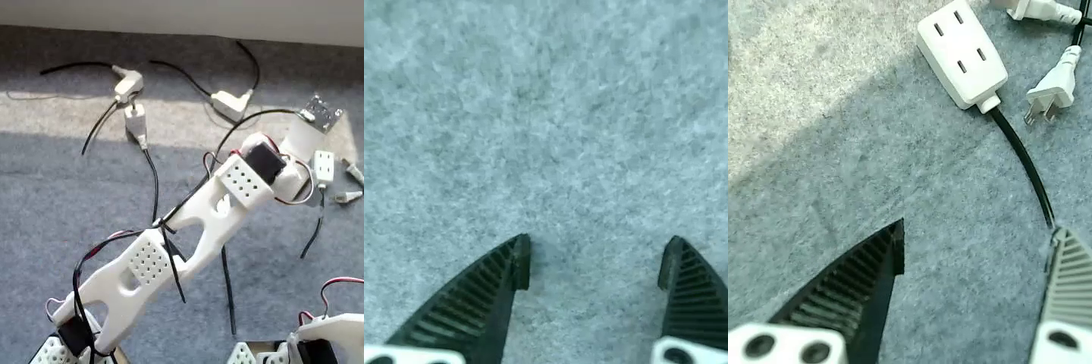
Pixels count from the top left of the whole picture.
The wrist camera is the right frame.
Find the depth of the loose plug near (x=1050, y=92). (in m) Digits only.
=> 0.185
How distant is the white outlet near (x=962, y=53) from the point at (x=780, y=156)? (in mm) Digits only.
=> 110
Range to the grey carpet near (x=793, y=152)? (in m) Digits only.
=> 0.188
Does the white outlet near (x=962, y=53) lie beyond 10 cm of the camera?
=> yes
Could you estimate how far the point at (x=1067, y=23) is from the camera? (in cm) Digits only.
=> 19.4
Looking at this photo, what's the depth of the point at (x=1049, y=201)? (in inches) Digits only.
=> 7.4
